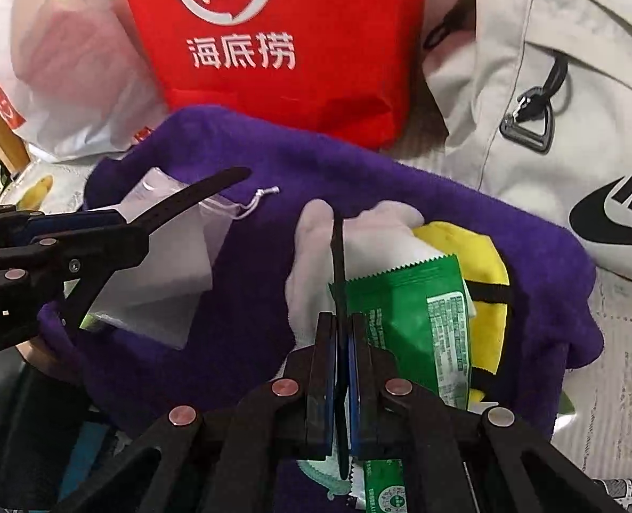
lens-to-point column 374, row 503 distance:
11 centimetres
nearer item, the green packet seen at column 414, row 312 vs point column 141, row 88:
the green packet seen at column 414, row 312
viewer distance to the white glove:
14 centimetres
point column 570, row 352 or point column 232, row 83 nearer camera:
point column 570, row 352
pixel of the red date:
not in the image
